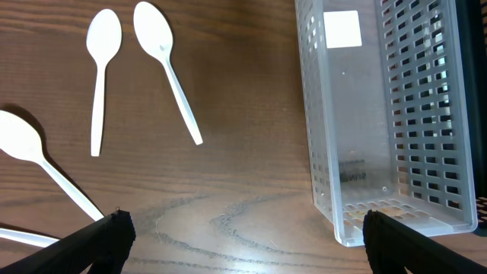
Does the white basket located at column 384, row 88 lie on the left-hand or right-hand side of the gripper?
Right
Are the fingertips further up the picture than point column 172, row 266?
Yes
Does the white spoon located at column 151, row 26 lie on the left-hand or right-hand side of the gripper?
Left
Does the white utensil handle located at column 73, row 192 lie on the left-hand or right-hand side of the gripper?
Left
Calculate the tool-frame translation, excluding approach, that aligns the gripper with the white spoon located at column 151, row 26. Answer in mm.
Left 109 mm, then up 63 mm
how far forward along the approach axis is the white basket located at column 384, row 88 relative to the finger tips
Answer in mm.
233 mm
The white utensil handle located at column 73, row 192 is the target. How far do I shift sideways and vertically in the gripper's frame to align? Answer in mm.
Left 194 mm, then down 105 mm
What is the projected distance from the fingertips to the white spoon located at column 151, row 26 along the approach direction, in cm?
24.1 cm
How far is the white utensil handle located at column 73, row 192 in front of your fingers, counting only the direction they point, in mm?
149 mm
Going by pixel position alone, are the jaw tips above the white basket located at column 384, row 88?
No
